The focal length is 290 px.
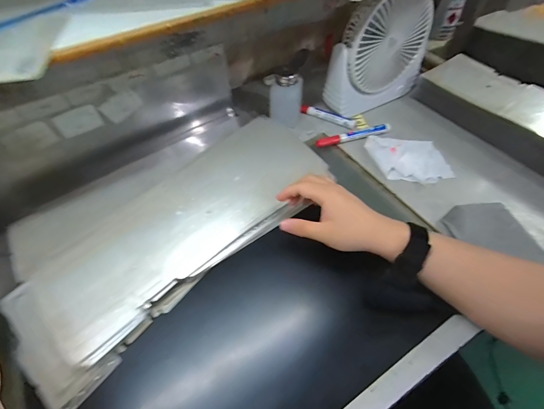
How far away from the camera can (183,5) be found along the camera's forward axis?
1.009 ft

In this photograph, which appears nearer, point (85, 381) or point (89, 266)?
point (85, 381)

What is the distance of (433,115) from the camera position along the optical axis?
0.601m

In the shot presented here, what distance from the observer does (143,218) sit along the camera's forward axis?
1.335ft

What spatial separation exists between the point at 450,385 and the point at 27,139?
0.847 m

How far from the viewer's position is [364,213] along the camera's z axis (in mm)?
347

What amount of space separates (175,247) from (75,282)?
12.2cm

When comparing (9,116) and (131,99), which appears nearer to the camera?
(9,116)

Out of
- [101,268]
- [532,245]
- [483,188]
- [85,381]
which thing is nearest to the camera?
[85,381]

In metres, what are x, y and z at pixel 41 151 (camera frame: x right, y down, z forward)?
(-0.367, -0.084, 0.453)

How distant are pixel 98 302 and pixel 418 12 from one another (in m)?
0.651

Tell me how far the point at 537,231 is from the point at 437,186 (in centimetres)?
14.4

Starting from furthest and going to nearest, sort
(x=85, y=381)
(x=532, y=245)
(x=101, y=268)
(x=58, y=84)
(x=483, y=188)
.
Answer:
(x=483, y=188) → (x=532, y=245) → (x=101, y=268) → (x=85, y=381) → (x=58, y=84)

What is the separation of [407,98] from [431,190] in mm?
285

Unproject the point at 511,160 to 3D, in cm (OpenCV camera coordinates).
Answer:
(41.4, -7.6, 51.3)

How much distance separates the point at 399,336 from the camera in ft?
1.087

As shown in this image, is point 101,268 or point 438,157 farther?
point 438,157

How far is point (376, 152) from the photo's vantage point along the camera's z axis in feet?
1.732

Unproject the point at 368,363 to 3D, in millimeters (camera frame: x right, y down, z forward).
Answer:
(104, 171, 311)

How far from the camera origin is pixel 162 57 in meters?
0.302

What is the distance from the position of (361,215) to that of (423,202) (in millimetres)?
177

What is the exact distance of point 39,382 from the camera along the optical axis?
31.0 cm

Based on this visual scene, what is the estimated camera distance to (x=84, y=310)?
0.326 m
